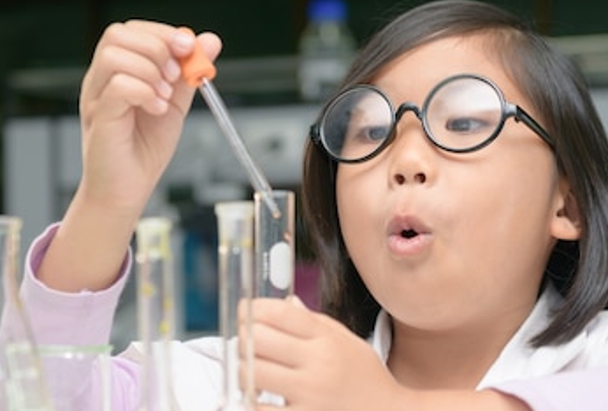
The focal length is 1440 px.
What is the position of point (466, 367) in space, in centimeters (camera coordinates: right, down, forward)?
(15, 15, 134)

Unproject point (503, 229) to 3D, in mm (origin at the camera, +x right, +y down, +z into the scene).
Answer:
(171, 20, 1243)

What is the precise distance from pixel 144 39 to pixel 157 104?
6 centimetres

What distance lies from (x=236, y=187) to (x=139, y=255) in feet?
7.47

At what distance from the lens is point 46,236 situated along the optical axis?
4.01ft

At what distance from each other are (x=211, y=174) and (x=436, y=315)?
1.82 metres

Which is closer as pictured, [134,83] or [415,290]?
[134,83]

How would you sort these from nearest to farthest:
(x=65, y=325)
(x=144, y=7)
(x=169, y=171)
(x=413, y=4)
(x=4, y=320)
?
(x=4, y=320) → (x=65, y=325) → (x=413, y=4) → (x=169, y=171) → (x=144, y=7)

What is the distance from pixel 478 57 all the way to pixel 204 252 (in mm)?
1708

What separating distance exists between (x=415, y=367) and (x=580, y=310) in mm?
177

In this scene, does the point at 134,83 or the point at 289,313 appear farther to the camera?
the point at 134,83

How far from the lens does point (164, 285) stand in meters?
0.72

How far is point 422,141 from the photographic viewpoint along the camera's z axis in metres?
1.19

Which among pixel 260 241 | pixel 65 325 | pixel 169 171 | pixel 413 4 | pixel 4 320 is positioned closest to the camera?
pixel 4 320

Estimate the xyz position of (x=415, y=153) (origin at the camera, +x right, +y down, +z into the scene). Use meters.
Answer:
(0.09, -0.04, 1.18)

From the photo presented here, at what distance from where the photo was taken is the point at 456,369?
1.34m

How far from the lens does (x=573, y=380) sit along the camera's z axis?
35.3 inches

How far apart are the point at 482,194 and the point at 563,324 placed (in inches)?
5.4

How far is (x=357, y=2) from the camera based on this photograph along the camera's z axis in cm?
532

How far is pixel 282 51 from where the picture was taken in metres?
5.44

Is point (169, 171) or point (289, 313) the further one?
point (169, 171)

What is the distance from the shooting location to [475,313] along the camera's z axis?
125cm

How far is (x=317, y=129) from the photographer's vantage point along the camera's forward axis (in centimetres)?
127
